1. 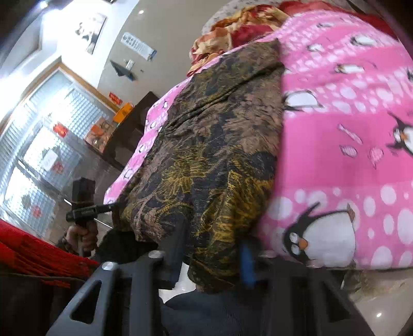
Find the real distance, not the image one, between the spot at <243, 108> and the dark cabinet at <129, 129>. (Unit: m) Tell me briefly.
The distance is about 1.862 m.

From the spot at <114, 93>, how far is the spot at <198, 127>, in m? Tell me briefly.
My estimate is 2.594 m.

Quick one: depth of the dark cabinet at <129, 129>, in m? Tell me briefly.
Its depth is about 1.688 m.

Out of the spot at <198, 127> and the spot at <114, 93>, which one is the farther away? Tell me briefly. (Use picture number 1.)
The spot at <114, 93> is further.

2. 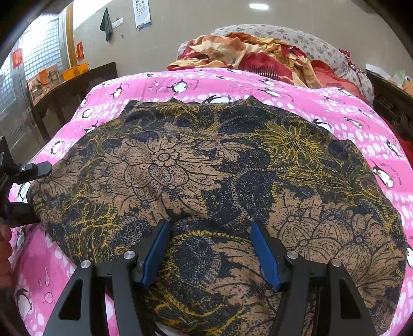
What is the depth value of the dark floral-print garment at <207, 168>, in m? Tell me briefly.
It's roughly 0.146 m from the lens.

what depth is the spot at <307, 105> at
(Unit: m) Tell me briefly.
Its depth is about 0.234 m.

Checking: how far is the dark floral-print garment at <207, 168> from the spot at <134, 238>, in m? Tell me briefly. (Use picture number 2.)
It's about 0.086 m.

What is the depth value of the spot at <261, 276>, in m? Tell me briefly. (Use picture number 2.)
0.083 m or so.

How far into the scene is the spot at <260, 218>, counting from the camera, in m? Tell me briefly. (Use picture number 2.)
The spot at <260, 218> sits about 0.113 m away.

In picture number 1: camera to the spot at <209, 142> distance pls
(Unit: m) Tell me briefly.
Roughly 0.218 m from the viewpoint.

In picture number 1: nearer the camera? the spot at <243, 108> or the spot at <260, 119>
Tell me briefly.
Looks like the spot at <260, 119>.

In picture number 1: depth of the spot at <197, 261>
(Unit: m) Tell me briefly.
Estimated at 0.120 m.

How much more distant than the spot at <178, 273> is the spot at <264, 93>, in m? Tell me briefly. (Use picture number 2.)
Looks like 0.161 m.

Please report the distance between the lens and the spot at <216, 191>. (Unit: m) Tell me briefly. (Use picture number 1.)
0.139 m from the camera.

